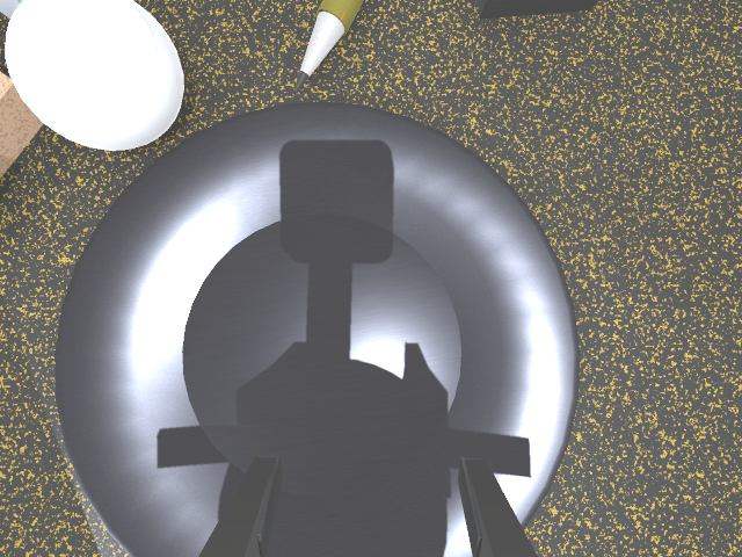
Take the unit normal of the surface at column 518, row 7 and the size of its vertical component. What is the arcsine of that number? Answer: 0 degrees.
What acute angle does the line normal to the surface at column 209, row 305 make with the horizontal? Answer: 90 degrees.
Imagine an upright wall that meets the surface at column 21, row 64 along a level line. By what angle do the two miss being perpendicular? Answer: 35 degrees.
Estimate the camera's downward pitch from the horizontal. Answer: 85 degrees.
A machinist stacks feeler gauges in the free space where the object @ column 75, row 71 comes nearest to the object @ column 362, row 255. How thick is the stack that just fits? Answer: 0.8 cm.
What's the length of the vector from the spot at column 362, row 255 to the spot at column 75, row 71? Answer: 13.7 cm.
